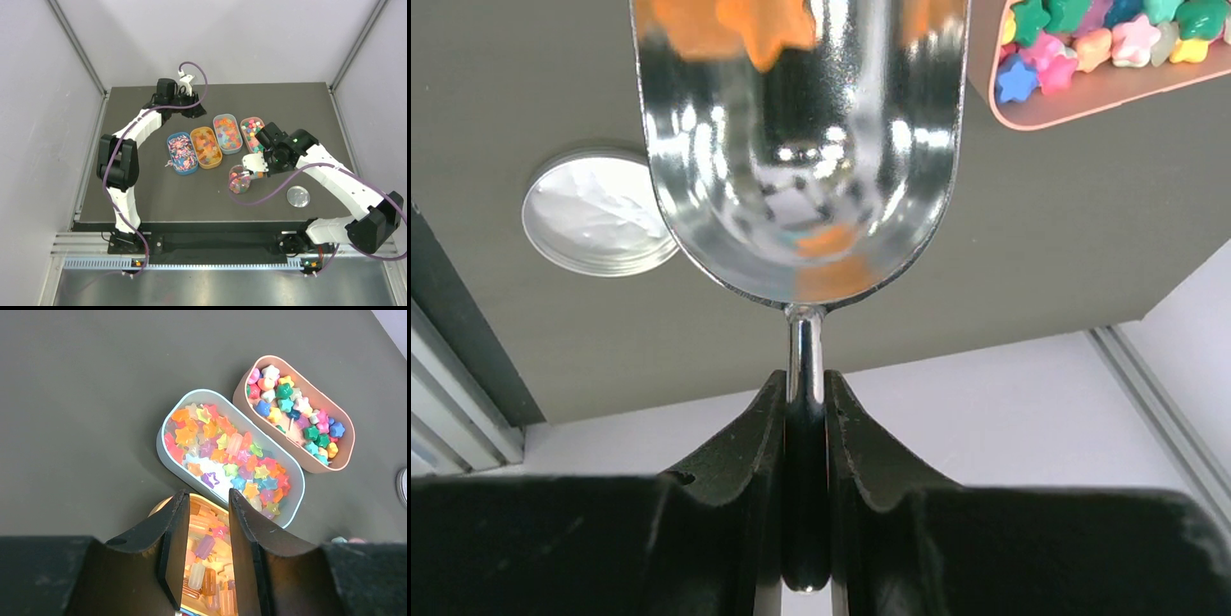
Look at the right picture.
I need the actual distance from the surface at (1221, 261) to the metal scoop at (802, 142), not the on-screen one. Answer in meters. -> 0.645 meters
Report the depth value at the metal scoop at (802, 142). Answer in meters. -> 0.095 meters
The surface at (1063, 438) or the surface at (493, 114): which one is nearer the camera? -> the surface at (493, 114)
Give me the depth of the surface at (973, 34). Answer in meters. -> 0.238 meters
